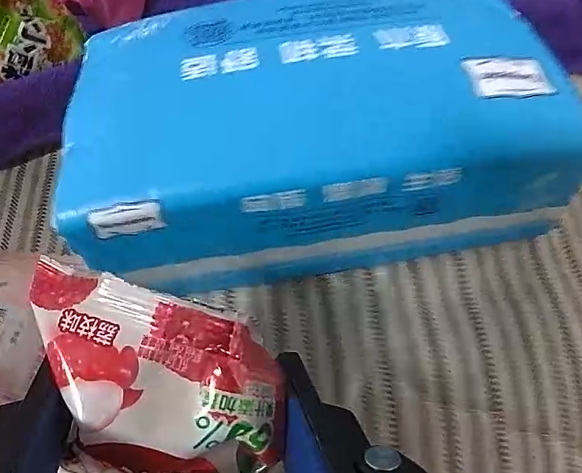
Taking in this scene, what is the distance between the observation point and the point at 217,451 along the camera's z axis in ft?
0.29

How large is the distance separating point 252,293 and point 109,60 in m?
0.09

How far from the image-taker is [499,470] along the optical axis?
0.414ft

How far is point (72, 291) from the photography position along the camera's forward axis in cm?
9.5

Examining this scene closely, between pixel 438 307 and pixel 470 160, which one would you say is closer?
pixel 470 160

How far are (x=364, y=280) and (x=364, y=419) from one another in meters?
0.04

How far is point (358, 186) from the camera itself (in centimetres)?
11.9

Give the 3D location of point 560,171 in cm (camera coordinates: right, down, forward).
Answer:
(7.8, -1.8, 12.4)

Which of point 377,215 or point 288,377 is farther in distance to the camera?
point 377,215

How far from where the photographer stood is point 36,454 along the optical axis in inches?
2.81

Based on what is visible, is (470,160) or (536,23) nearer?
(470,160)

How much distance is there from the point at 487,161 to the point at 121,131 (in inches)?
3.80

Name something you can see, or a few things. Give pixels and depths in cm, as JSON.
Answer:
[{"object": "red-and-white lychee snack packet", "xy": [163, 383], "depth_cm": 8.8}]

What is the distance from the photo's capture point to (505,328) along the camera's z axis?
0.486 ft

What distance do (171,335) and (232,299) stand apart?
2.60 inches

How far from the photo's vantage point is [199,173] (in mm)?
116

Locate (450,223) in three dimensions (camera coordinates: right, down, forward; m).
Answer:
(0.048, -0.004, 0.141)

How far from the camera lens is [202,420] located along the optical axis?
0.291ft
